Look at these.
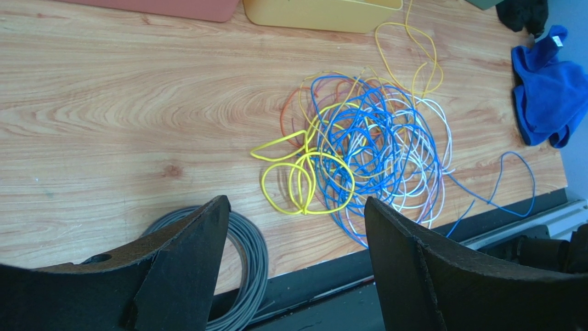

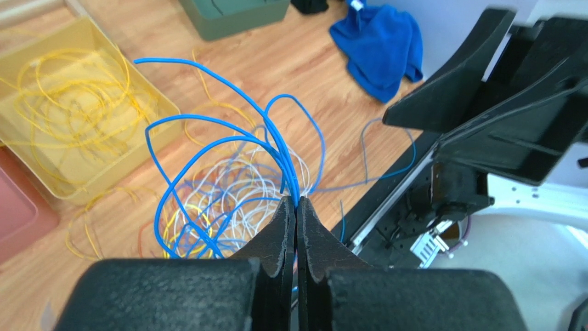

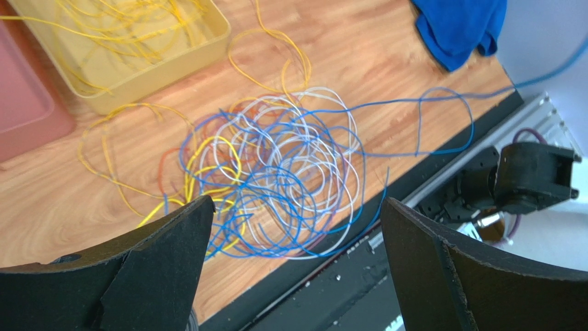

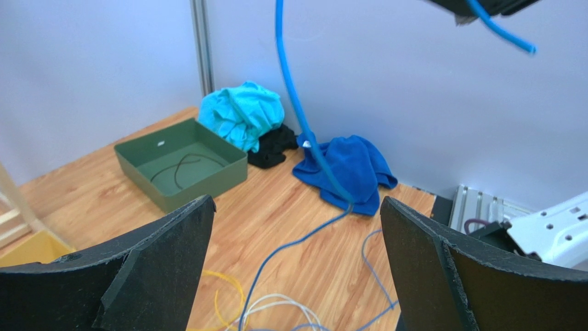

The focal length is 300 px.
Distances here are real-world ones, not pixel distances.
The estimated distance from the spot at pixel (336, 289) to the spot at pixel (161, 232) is 16 in.
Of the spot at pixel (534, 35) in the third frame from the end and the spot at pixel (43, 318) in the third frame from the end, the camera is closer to the spot at pixel (534, 35) in the third frame from the end.
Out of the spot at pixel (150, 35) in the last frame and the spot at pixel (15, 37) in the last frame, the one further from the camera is the spot at pixel (150, 35) in the last frame.
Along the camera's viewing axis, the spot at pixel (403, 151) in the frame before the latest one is 19 in out.
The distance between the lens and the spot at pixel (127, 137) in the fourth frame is 29 in.
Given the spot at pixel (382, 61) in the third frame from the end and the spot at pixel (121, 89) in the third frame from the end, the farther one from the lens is the spot at pixel (382, 61) in the third frame from the end.
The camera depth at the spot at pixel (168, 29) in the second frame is 20 in.
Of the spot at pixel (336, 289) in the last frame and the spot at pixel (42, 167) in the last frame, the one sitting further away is the spot at pixel (42, 167) in the last frame.
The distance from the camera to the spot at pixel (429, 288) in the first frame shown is 3 in.
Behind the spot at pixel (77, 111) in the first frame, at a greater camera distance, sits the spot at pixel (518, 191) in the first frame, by 11 in.
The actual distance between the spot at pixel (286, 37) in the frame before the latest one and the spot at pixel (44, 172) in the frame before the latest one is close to 14 in.
